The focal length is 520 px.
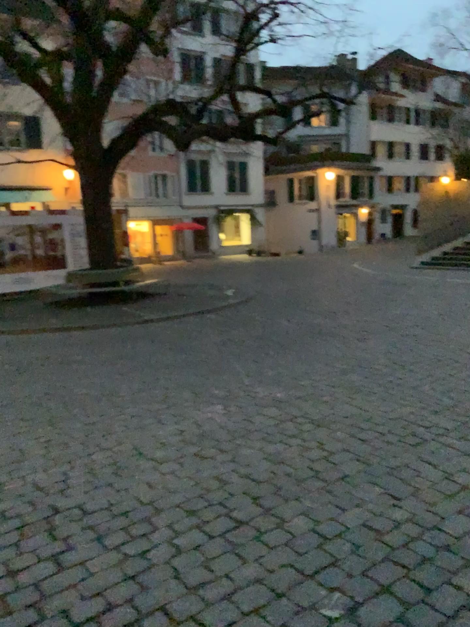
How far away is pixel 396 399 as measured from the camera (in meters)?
4.20

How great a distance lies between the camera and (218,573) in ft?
7.03

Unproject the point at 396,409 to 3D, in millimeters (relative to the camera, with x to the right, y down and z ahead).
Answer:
(1234, 777, 3971)

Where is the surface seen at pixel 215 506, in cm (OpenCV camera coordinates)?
(-9, 102, 265)

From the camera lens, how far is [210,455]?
3299mm

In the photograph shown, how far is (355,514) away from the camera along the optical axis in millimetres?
2516

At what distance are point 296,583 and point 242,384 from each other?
289cm

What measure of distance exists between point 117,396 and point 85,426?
29.8 inches

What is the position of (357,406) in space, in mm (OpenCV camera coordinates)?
(963, 780, 4082)

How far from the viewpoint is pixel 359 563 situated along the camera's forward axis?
2148mm

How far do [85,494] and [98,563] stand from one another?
0.67 m

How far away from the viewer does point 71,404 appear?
4.59 meters

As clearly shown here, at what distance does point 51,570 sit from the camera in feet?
7.34

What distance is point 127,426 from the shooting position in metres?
3.94

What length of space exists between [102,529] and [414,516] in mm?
1486

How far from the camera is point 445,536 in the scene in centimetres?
232

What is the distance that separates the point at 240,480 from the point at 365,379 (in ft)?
7.29
